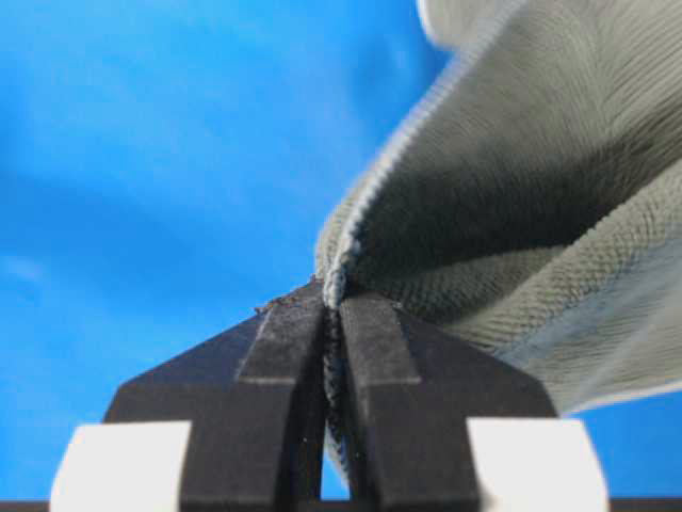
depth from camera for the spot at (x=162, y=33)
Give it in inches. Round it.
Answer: roughly 12 in
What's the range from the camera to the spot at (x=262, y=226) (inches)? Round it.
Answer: roughly 12 in
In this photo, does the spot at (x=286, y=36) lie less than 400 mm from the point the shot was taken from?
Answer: yes
